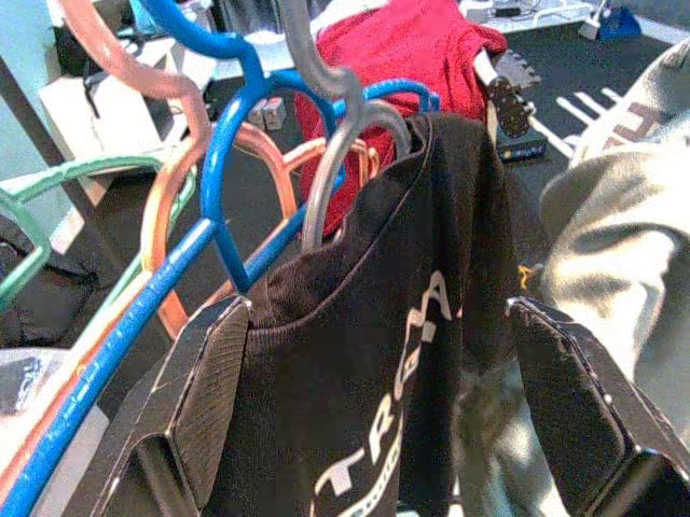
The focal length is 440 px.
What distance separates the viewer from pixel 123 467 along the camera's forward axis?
6.3 cm

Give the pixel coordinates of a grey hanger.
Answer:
(325, 162)

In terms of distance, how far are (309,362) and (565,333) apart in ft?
0.22

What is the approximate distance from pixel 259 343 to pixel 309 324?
17 millimetres

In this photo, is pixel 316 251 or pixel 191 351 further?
pixel 316 251

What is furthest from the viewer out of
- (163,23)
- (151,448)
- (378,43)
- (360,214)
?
(378,43)

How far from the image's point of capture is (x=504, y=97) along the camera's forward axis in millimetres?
1008

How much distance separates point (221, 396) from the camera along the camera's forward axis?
0.08 meters

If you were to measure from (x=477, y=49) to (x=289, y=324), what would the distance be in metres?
1.17

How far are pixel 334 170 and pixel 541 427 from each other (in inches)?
3.96

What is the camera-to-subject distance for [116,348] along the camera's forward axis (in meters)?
0.11

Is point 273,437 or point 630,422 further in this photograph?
point 273,437

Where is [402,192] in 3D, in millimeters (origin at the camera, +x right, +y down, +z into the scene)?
(20, -23, 157)

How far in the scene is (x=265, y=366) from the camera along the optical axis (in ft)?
0.36

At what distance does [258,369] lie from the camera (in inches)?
4.29

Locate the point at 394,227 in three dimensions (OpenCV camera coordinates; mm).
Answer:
(17, -10, 153)

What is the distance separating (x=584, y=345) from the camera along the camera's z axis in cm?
8.2

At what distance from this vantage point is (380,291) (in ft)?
0.50
